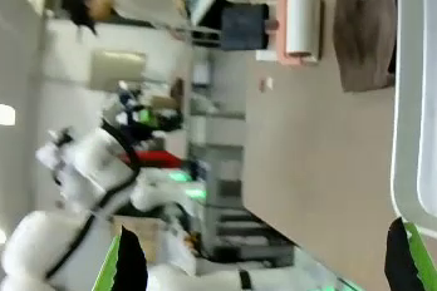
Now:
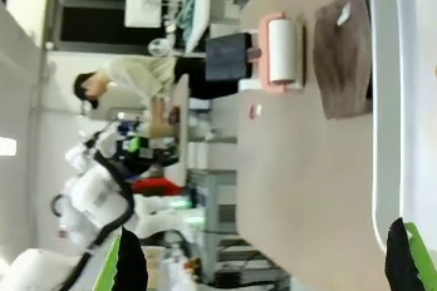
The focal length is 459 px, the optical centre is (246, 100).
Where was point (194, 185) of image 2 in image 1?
[195, 158]
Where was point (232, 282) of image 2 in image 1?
[232, 257]
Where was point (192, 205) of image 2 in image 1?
[193, 178]
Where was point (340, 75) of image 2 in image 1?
[360, 50]
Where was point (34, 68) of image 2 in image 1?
[34, 36]
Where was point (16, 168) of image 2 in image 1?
[16, 137]
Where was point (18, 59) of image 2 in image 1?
[18, 26]
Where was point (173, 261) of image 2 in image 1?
[172, 234]
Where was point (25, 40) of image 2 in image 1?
[26, 7]
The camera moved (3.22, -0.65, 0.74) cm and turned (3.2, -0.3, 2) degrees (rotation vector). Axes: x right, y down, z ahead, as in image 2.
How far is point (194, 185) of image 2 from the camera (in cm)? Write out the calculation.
Same point in image 1: (195, 158)
Lens distortion: small
Without the rotation = (195, 158) rotated by (-3.2, 0.3, -2) degrees = (200, 186)
Parallax in x = 200 − 194 = 6 px, too small to triangulate
Estimated depth ≈ 278.2 cm
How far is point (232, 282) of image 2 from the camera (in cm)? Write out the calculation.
Same point in image 1: (232, 257)
Lens distortion: too large to triangulate
Estimated depth ≈ 234.7 cm
